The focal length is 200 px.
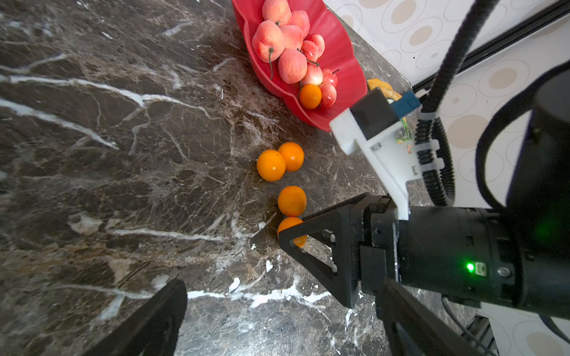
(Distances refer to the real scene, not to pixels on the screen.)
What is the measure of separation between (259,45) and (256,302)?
275mm

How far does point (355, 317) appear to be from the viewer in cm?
26.4

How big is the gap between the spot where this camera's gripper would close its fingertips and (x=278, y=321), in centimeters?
13.3

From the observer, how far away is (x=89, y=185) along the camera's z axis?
0.464ft

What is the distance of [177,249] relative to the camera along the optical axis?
0.163 metres

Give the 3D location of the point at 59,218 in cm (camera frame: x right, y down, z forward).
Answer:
(-14.4, 2.5, 12.9)

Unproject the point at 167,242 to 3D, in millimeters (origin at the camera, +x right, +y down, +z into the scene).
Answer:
(-92, 49, 161)

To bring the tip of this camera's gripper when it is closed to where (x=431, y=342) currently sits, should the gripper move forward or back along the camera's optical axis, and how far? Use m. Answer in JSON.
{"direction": "back", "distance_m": 0.031}

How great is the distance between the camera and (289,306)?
0.693ft

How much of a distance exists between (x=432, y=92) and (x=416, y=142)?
3.3 cm

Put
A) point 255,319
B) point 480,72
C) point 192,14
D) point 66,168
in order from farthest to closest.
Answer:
point 480,72
point 192,14
point 255,319
point 66,168

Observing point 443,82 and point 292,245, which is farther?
point 292,245

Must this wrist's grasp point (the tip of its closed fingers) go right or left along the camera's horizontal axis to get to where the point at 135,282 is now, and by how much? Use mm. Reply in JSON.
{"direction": "left", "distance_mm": 105}

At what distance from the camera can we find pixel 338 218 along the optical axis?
144 millimetres

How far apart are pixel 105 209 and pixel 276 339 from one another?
0.182 meters

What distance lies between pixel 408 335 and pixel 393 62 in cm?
78.4

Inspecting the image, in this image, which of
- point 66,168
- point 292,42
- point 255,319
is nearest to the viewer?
point 66,168

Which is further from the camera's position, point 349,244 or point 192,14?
point 192,14

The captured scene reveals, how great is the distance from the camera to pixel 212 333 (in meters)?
0.163

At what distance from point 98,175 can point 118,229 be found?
40 mm

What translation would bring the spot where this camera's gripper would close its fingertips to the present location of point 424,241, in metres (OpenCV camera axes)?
(0.093, -0.011, 0.036)

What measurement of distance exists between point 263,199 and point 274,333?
0.124 meters

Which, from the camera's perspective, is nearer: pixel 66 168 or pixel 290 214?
pixel 66 168

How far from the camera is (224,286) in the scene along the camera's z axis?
0.178 metres

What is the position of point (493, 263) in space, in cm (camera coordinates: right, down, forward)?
(12.0, 4.6, 11.3)

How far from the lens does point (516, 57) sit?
58.6 centimetres

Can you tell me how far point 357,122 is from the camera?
0.518ft
